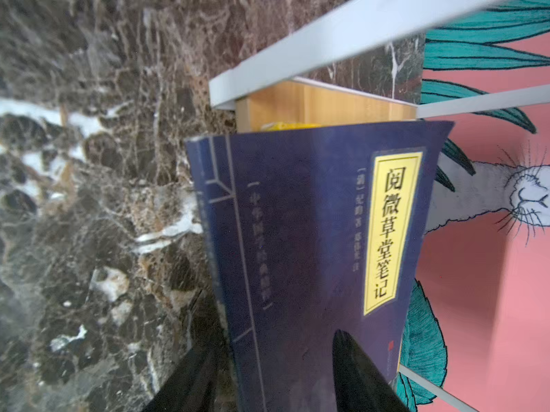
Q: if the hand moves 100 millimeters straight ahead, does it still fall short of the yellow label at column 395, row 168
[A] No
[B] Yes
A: [A]
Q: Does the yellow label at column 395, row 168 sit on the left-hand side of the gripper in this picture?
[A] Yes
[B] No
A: [B]
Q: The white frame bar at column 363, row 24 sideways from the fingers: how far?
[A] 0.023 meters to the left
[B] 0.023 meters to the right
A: [B]
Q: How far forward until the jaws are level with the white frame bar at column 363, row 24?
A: 0.009 meters.
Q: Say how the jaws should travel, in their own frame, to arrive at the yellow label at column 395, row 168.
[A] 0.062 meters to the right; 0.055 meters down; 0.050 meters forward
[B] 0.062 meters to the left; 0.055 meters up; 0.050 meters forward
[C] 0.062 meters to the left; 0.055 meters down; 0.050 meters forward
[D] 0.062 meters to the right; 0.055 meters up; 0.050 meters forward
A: [D]
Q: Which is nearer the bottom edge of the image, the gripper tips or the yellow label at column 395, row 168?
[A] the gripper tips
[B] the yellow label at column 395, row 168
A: [A]
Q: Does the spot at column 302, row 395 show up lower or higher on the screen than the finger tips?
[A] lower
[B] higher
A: [A]
